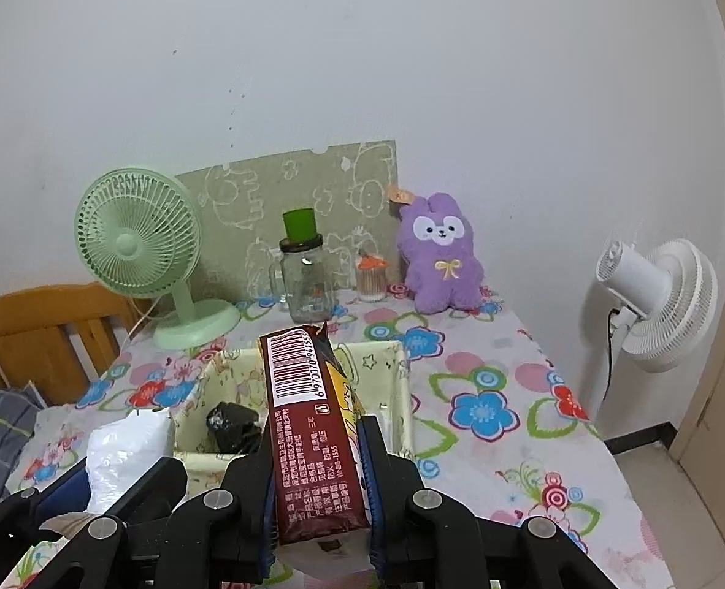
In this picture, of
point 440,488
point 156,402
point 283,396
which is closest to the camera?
point 283,396

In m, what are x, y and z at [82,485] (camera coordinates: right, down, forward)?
(-0.105, 0.071, 0.100)

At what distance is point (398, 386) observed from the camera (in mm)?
309

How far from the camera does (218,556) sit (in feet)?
0.18

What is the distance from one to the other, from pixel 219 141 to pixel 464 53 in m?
0.49

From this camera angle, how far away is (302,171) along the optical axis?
2.205ft

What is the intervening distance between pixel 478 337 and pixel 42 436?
0.81 metres

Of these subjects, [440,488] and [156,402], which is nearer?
[440,488]

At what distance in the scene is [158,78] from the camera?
1.867 feet

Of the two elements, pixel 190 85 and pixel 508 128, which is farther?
pixel 508 128

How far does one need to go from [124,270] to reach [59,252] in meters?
0.41

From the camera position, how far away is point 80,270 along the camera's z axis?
0.70m

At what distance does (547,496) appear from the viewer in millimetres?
277

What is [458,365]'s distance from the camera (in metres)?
0.48

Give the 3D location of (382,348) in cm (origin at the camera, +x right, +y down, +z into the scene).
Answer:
(2.0, 5.2, 36.3)

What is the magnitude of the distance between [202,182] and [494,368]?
606mm

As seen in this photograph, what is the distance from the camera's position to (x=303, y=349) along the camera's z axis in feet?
0.37
